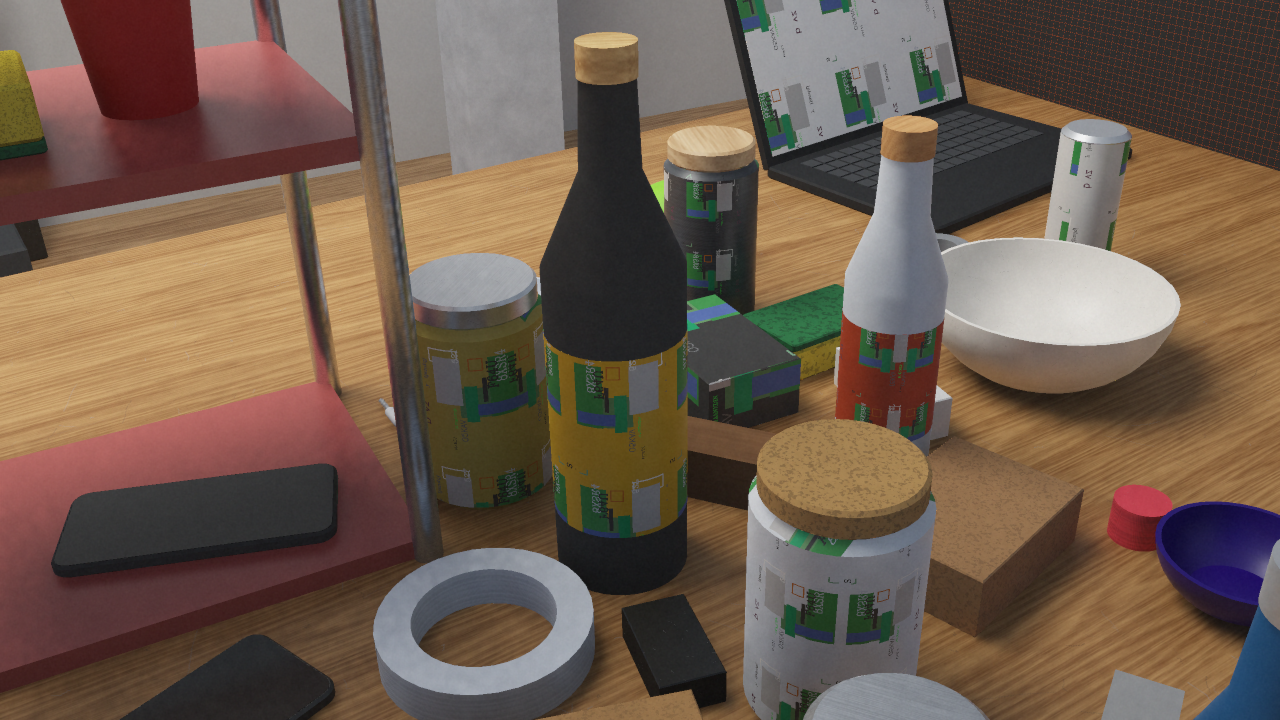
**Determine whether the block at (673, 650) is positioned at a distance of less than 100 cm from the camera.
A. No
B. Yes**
B

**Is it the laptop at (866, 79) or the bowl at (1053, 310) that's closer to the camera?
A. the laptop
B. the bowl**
B

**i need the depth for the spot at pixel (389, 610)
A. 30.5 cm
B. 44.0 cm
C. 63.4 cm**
C

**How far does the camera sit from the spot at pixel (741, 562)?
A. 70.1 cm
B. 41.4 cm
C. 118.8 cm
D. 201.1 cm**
A

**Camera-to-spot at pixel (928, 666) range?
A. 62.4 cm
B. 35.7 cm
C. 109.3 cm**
A

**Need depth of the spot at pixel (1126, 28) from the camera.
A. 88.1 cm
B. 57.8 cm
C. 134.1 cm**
C

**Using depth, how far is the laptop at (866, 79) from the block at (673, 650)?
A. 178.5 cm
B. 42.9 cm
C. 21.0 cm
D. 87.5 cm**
D

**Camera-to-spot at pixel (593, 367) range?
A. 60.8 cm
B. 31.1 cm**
A

